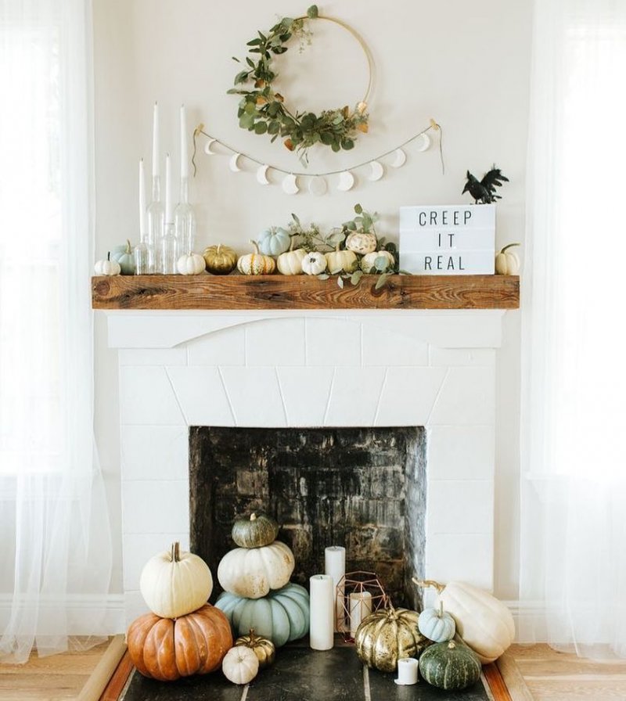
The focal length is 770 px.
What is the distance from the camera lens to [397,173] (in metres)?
2.69

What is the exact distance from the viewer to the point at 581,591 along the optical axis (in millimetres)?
2697

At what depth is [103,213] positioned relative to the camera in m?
2.72

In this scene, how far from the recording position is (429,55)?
8.70 ft

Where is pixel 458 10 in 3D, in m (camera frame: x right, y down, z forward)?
(0.50, -1.17, 2.64)

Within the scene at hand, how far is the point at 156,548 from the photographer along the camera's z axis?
2719 millimetres

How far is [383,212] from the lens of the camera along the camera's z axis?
2703 mm

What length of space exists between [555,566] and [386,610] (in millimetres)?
634

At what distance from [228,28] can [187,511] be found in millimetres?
1682

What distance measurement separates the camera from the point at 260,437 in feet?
9.54

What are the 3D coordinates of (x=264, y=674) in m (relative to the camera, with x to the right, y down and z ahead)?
(-0.15, 1.04, 2.47)

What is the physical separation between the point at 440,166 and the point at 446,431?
0.93m

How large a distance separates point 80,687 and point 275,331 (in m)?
1.32

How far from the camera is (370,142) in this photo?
8.80 feet

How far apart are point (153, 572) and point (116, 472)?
0.49m

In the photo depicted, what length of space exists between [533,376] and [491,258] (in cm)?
45

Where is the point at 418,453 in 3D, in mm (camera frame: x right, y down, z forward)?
(383, 374, 2799)

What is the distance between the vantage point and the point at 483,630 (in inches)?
98.3
